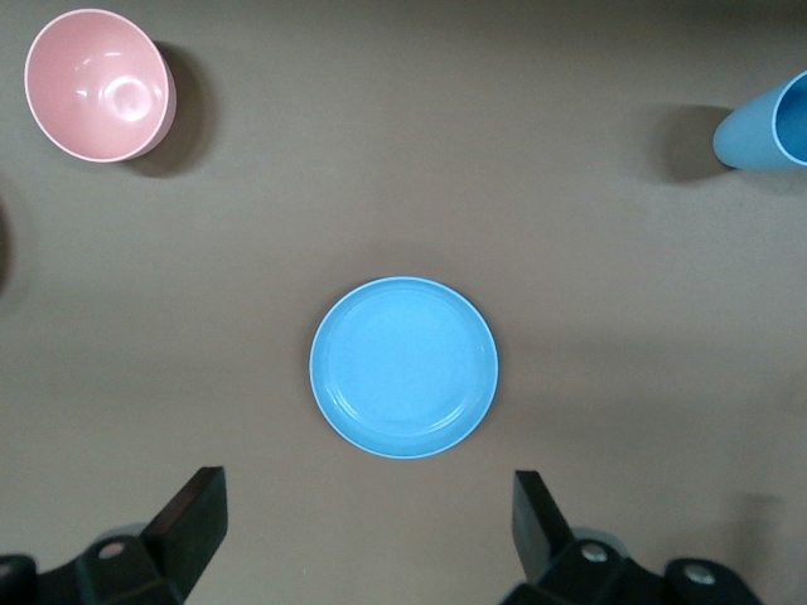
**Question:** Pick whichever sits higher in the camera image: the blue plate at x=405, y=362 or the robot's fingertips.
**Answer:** The blue plate at x=405, y=362.

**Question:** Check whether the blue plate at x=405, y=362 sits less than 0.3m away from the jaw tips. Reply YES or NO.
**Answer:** NO.

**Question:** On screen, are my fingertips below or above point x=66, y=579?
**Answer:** Above.

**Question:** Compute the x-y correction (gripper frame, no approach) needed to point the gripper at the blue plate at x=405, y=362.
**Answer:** Right: 0.013m, then down: 0.045m.

